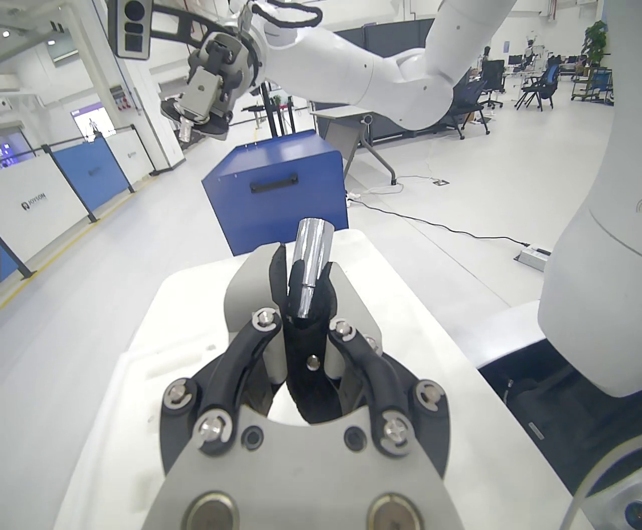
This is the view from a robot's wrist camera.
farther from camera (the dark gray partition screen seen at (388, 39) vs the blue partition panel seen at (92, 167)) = The blue partition panel
